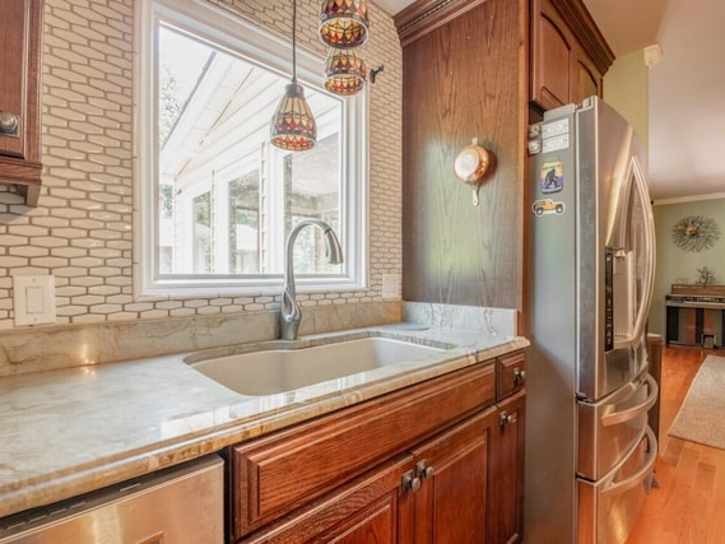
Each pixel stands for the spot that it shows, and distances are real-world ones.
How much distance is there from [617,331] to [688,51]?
1969mm

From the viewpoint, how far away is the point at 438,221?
176 cm

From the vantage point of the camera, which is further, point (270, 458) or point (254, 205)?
point (254, 205)

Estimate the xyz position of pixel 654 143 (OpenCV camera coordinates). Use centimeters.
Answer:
(294, -130, 387)

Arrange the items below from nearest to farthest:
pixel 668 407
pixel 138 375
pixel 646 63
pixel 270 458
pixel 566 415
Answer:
pixel 270 458 < pixel 138 375 < pixel 566 415 < pixel 646 63 < pixel 668 407

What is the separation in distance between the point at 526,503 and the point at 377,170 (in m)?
1.54

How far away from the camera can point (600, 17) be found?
1.96 metres

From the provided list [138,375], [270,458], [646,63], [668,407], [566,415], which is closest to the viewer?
[270,458]

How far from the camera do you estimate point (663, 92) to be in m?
2.79

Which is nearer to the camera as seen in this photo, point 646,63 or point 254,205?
point 254,205

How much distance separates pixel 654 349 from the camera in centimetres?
212

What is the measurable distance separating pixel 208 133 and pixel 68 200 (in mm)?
663

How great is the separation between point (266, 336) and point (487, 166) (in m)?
1.09

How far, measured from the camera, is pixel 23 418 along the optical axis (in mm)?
636

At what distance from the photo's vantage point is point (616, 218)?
1426 mm

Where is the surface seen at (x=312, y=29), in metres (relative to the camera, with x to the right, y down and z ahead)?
(-0.20, -1.00, 1.58)

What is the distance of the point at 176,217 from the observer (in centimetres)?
130

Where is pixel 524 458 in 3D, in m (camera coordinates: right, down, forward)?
(0.63, 0.72, 1.50)

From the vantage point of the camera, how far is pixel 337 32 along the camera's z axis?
1.10 m

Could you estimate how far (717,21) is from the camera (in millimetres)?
1974

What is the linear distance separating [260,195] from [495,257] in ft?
3.31

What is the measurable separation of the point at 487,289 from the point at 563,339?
1.09 feet

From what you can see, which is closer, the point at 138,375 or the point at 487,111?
the point at 138,375
